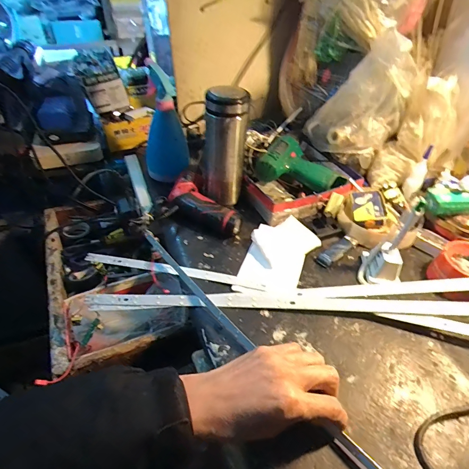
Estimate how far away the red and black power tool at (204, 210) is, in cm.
57.6
